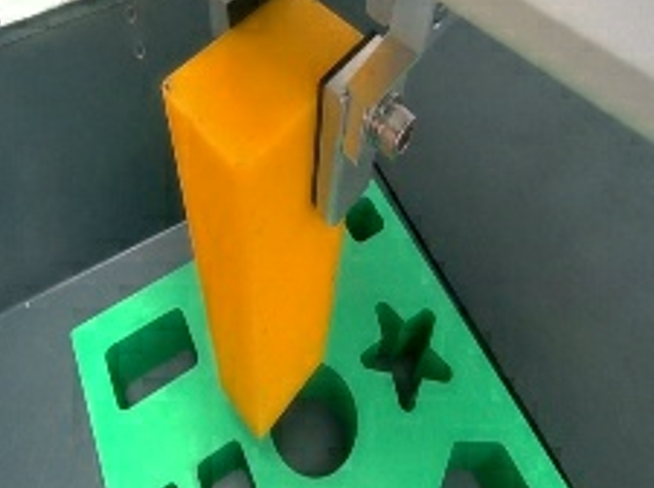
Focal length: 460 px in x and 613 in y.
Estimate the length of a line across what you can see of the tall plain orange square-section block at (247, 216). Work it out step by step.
Actual size ≈ 15.4 cm
Opposite edges: (232, 400), (266, 3)
Size in the image = √((266 - 232)² + (400 - 3)²) = 398 px
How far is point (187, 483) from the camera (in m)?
0.254
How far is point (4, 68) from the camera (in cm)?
28.3
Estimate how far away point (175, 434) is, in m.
0.266
